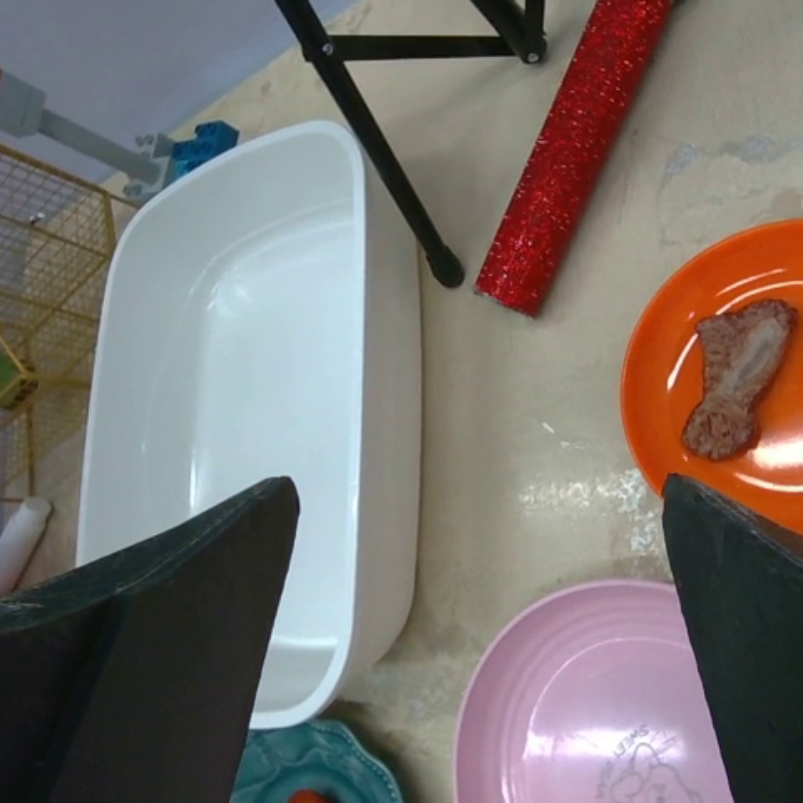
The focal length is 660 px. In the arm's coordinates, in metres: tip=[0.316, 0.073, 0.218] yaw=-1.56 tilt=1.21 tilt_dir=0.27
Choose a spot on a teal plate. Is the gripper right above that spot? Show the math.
Teal plate: at (318, 756)
Spot straight below the gripper: (719, 535)
Offset right in the picture ≈ -0.250 m
Offset up in the picture ≈ -0.128 m
Picture right, in the arm's axes = (cos(yaw), sin(yaw)) = (cos(-1.56), sin(-1.56)) = (0.011, -1.000)
Picture up, in the arm's axes = (-sin(yaw), cos(yaw)) = (1.000, 0.011)
Move = offset right · picture right + offset up · picture up = -0.250 · (0.011, -1.000) + (-0.128) · (1.000, 0.011) = (-0.131, 0.249) m
Goal = tip + move = (0.316, 0.073) + (-0.131, 0.249) = (0.185, 0.322) m
Length of the move = √((-0.131)² + 0.249²) = 0.281 m
Lined up (within 0.02 m)? 0.281 ≥ 0.02, so no
